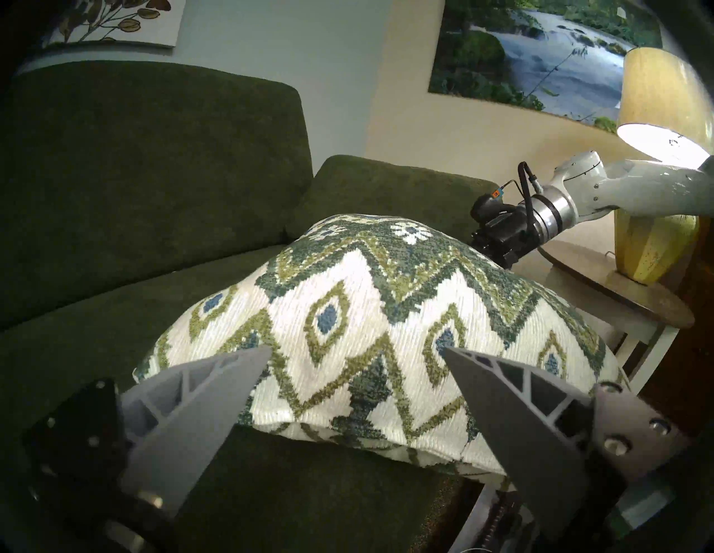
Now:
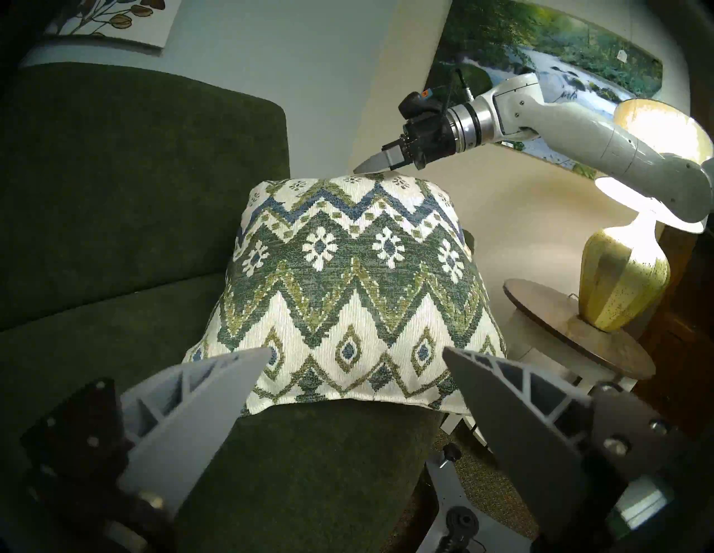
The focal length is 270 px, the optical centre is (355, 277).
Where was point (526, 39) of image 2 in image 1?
[528, 2]
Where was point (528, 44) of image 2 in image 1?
[532, 6]
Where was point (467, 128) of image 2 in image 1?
moved
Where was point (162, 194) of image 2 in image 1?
[189, 175]
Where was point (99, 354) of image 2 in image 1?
[137, 323]
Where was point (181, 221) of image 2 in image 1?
[210, 200]
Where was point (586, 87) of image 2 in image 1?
[594, 43]
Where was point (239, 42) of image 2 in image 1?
[246, 34]
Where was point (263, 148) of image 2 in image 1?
[281, 127]
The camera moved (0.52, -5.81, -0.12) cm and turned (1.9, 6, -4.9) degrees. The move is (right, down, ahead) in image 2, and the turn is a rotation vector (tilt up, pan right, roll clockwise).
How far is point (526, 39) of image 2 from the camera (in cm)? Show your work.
Match in image 1: (528, 2)
Lens distortion: too large to triangulate
Depth ≈ 106.4 cm
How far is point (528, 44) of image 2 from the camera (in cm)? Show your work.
Match in image 1: (532, 6)
Lens distortion: too large to triangulate
Depth ≈ 106.5 cm
